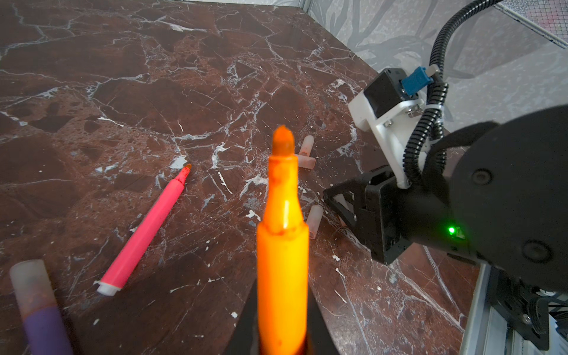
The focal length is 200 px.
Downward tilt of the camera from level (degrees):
51°
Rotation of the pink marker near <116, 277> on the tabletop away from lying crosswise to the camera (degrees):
77°
